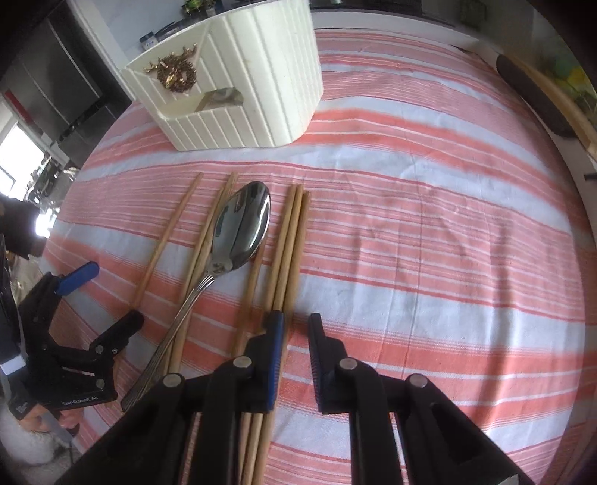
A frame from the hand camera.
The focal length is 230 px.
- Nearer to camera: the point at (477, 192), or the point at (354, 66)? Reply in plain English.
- From the camera's viewpoint, the closer of the point at (477, 192) and the point at (354, 66) is the point at (477, 192).
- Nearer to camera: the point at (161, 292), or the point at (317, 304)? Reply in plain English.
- From the camera's viewpoint, the closer of the point at (161, 292) and the point at (317, 304) is the point at (317, 304).
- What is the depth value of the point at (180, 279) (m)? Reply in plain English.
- The image puts the point at (180, 279) at a depth of 0.154 meters.
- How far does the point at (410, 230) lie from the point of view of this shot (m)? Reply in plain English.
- Relative to the camera, the point at (410, 230) sits at a depth of 0.135 meters.
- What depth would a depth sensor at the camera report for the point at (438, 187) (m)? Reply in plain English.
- The estimated depth of the point at (438, 187) from the camera is 0.141 meters.
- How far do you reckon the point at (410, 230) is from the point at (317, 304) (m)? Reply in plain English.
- The actual distance between the point at (410, 230) and the point at (317, 304) is close to 0.077 meters.
